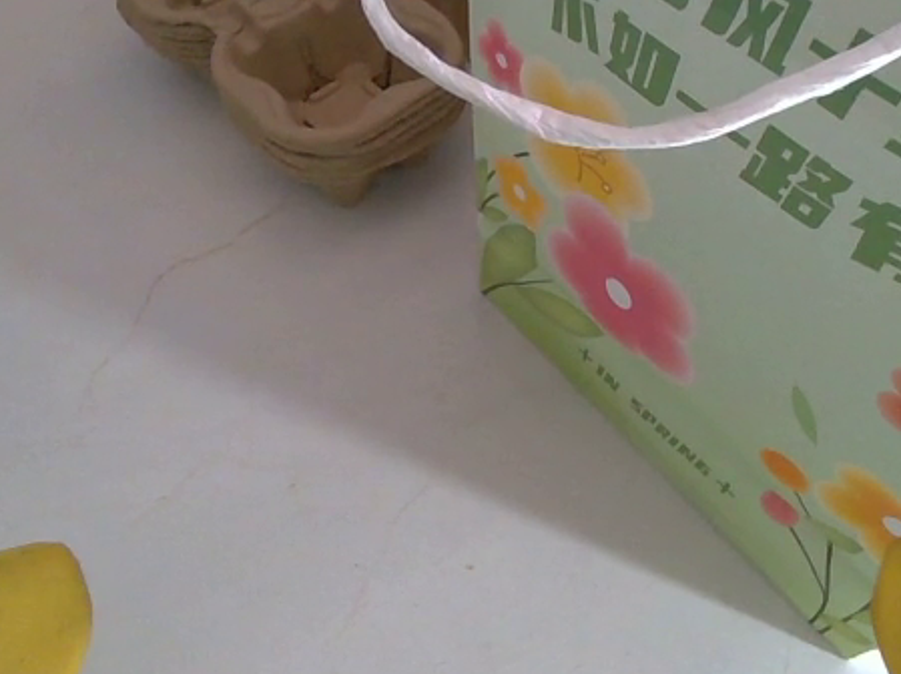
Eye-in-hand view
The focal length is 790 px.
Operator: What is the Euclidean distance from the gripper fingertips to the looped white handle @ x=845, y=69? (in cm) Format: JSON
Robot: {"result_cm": 7.8}
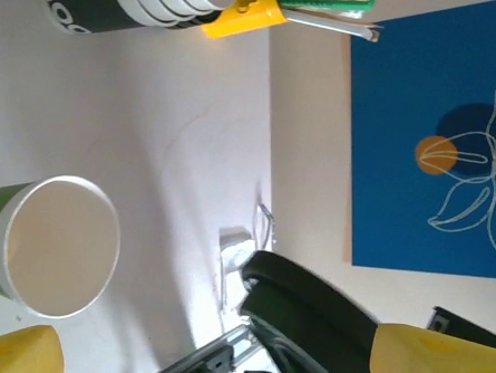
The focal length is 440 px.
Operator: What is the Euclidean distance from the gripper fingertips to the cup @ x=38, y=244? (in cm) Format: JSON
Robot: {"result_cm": 22.3}
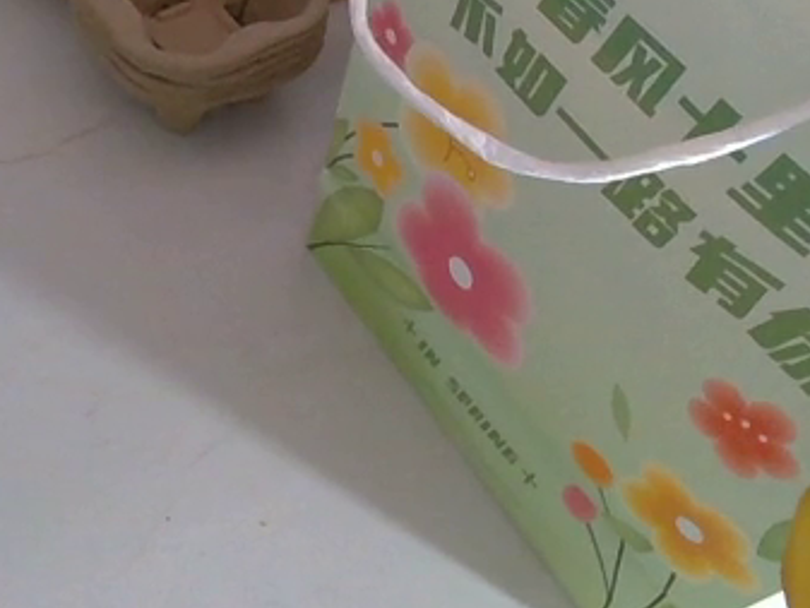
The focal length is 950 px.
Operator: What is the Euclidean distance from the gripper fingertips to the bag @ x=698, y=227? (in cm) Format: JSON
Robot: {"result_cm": 16.1}
